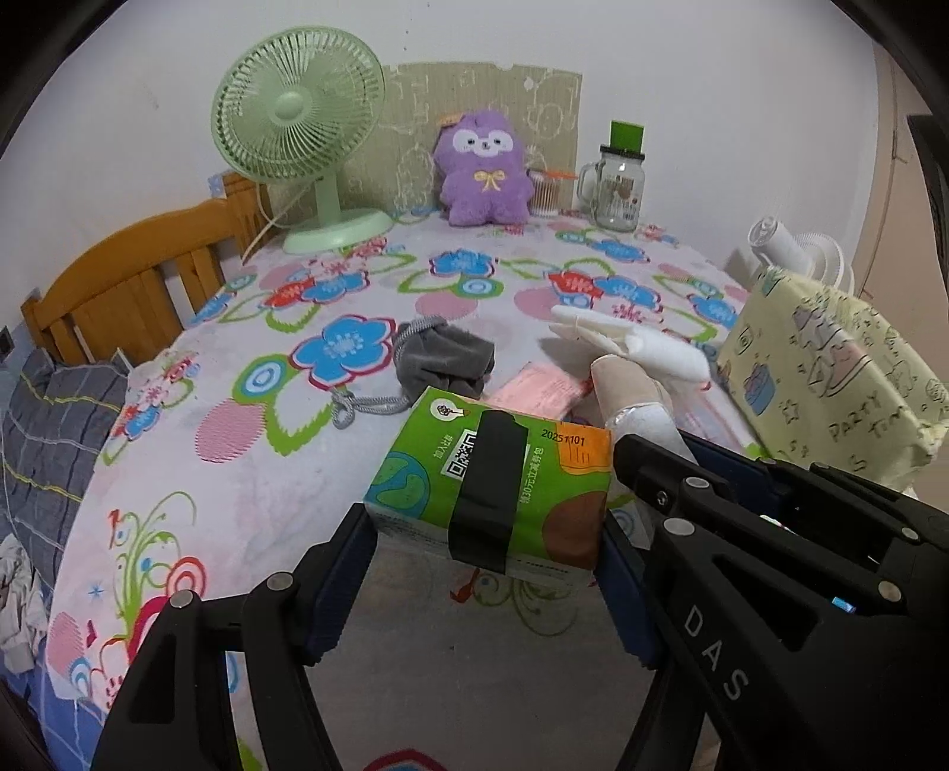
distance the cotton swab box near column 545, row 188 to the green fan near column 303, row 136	37.5 centimeters
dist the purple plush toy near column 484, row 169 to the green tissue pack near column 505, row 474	48.9 centimeters
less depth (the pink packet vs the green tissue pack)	the green tissue pack
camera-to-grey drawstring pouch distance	20.0 centimeters
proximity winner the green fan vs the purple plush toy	the green fan
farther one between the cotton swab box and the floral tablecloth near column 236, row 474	the cotton swab box
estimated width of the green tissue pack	7.0 centimeters
